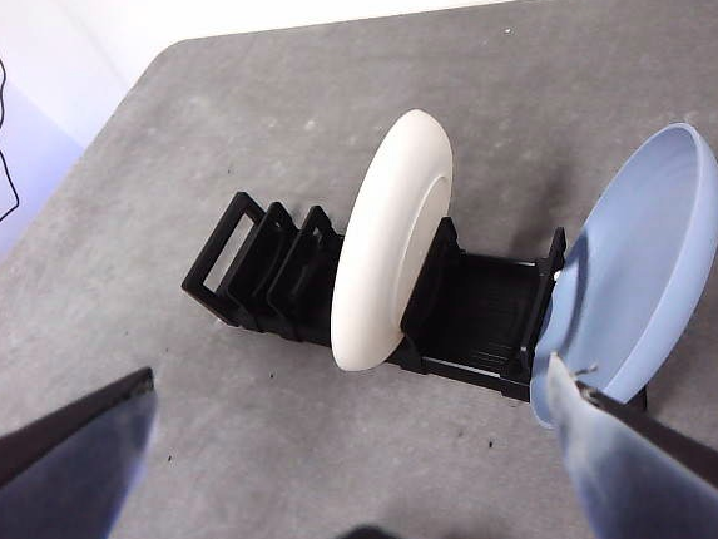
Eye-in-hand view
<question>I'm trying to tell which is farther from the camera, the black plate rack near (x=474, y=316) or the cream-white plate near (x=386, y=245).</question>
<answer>The black plate rack</answer>
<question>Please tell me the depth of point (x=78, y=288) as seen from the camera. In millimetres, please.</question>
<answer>737 millimetres</answer>
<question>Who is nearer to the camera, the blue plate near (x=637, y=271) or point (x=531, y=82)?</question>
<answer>The blue plate near (x=637, y=271)</answer>
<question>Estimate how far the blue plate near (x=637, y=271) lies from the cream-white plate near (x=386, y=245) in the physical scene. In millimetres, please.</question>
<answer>165 millimetres</answer>
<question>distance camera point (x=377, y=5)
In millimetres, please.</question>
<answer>795 millimetres</answer>
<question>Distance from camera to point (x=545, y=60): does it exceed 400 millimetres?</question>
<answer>Yes</answer>
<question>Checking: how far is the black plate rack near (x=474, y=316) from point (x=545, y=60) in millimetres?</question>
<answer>319 millimetres</answer>
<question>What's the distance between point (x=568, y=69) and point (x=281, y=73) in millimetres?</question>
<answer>409 millimetres</answer>
